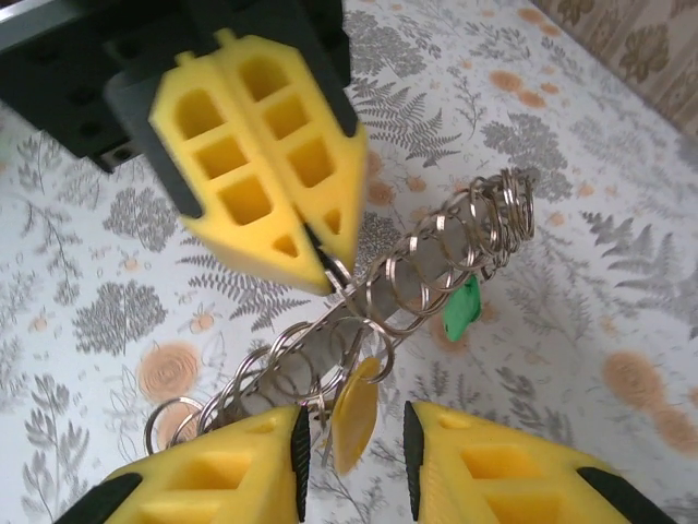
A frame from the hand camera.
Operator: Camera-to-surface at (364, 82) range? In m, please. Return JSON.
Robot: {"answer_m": 0.488}
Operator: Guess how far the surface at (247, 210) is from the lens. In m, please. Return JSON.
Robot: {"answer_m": 0.110}
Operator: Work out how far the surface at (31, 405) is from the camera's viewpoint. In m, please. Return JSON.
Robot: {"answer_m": 0.270}
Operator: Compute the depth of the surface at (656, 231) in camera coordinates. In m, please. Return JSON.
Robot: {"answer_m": 0.406}
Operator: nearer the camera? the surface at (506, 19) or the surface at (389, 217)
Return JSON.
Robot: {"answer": "surface at (389, 217)"}
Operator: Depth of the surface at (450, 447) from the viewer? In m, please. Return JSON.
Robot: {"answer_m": 0.069}
